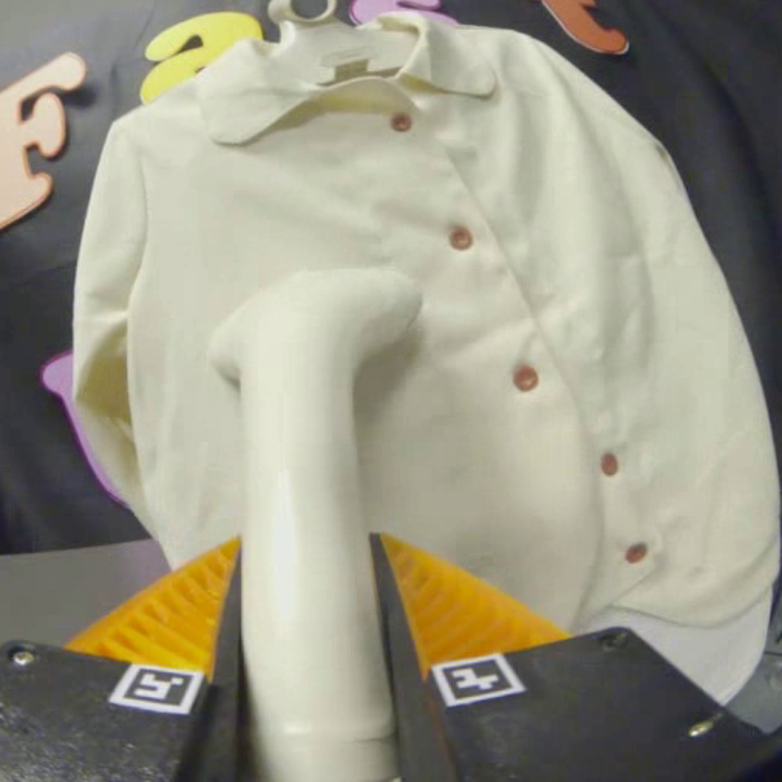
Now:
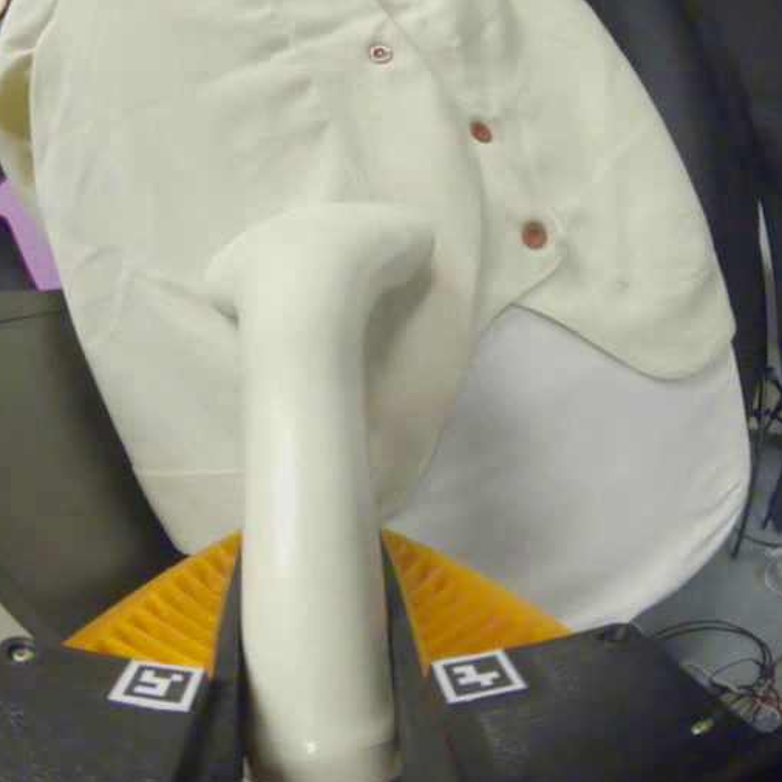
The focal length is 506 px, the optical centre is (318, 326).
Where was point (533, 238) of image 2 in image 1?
[644, 550]
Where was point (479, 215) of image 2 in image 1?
[603, 540]
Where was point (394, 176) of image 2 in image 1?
[533, 513]
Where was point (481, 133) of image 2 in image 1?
[615, 452]
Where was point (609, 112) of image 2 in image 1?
[728, 402]
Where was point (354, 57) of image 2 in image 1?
[503, 373]
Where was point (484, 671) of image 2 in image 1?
on the gripper
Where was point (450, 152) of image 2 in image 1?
[587, 480]
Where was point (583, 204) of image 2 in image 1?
[691, 507]
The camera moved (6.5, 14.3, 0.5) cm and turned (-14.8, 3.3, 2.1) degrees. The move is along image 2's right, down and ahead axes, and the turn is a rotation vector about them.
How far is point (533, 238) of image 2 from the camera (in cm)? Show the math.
Match in image 1: (644, 550)
Lens distortion: too large to triangulate
Depth by eye ≈ 27.2 cm
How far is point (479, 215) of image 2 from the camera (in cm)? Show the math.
Match in image 1: (603, 540)
Lens distortion: too large to triangulate
Depth by eye ≈ 27.0 cm
